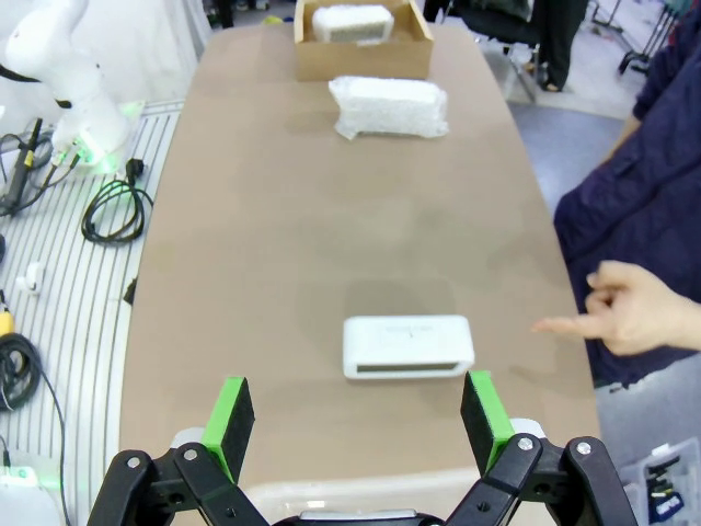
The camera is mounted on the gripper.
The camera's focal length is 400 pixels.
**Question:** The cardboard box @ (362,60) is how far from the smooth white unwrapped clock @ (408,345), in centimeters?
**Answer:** around 51 centimeters

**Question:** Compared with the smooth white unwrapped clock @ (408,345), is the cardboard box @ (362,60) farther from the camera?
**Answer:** yep

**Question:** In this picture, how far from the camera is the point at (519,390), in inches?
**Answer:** around 17 inches

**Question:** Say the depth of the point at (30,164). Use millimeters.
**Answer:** around 716 millimeters

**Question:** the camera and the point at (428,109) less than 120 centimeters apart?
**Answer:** yep

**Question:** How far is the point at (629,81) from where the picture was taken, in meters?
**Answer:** around 2.37 meters

